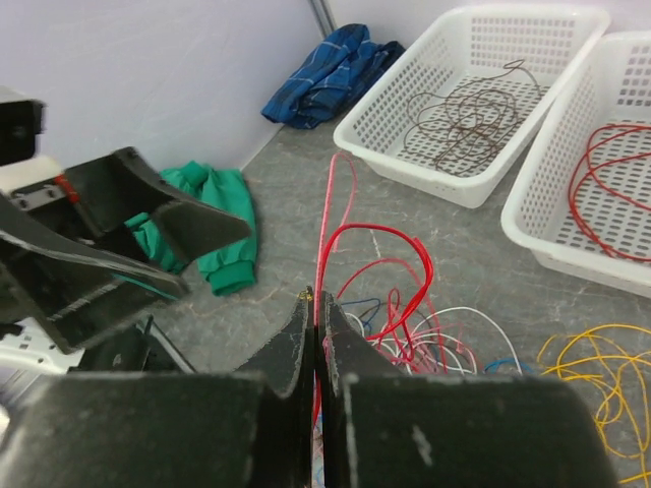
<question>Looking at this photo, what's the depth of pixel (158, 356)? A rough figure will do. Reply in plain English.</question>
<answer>The depth of pixel (158, 356) is 0.61 m.</answer>
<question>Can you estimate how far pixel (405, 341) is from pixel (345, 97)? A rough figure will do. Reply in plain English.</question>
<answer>The distance of pixel (345, 97) from pixel (405, 341) is about 0.50 m.</answer>
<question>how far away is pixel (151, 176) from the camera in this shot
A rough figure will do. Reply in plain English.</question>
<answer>The estimated depth of pixel (151, 176) from the camera is 0.30 m.</answer>
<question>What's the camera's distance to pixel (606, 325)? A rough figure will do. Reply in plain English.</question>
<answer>Pixel (606, 325) lies at roughly 0.42 m from the camera.</answer>
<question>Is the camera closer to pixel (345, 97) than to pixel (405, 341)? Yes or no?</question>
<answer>no</answer>
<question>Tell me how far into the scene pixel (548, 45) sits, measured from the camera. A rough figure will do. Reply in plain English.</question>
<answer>Pixel (548, 45) lies at roughly 0.61 m from the camera.</answer>
